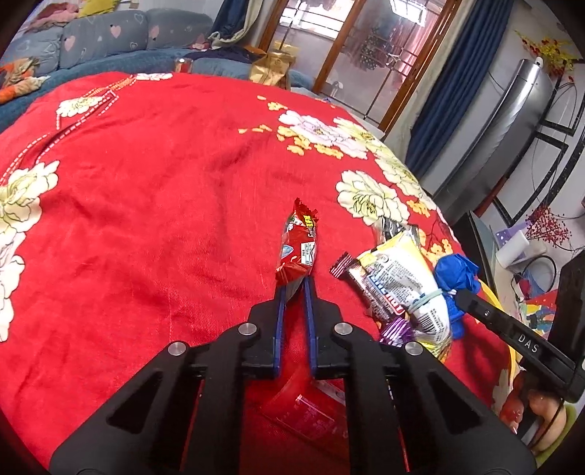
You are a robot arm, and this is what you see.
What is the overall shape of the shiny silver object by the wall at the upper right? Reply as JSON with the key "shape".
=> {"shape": "cylinder"}
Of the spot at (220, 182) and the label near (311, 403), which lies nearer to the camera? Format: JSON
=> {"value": "label near (311, 403)"}
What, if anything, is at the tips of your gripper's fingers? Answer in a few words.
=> A small red and white wrapper
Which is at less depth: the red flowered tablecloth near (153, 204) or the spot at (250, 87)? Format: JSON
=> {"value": "red flowered tablecloth near (153, 204)"}
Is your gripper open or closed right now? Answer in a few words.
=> Nearly closed
